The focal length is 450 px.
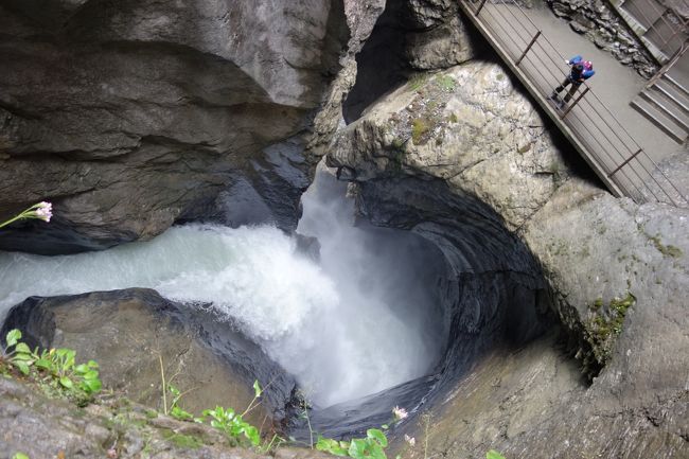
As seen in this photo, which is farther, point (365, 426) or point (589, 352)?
point (365, 426)

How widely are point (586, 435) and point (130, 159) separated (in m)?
7.17

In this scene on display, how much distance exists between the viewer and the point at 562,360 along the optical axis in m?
6.29

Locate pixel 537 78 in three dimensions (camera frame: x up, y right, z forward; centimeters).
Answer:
(261, 335, 784)

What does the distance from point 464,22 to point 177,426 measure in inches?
318

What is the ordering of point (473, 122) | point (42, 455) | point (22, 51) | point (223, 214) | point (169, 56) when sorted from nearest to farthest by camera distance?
point (42, 455)
point (22, 51)
point (169, 56)
point (473, 122)
point (223, 214)

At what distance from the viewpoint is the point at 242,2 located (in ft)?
19.3

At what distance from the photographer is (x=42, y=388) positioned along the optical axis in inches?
96.8

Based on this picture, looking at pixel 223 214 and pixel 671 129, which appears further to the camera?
pixel 223 214

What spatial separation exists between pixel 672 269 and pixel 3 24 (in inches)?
319

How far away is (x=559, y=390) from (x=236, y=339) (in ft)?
17.8

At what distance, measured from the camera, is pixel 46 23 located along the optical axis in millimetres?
4777

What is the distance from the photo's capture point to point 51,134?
237 inches

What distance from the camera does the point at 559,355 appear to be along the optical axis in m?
6.44

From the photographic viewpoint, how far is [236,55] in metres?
6.19

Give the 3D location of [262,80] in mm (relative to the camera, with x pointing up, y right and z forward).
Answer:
(2249, -1236, 6809)

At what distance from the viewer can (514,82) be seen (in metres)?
7.86

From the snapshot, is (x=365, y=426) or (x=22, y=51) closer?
(x=22, y=51)

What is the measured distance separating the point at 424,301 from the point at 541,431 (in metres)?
7.45

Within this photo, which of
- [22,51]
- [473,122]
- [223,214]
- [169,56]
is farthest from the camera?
[223,214]

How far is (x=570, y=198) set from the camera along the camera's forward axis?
24.2ft

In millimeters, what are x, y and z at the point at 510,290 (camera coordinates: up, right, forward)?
(-1238, 3339, 9109)

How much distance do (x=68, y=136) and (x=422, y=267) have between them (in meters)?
9.17
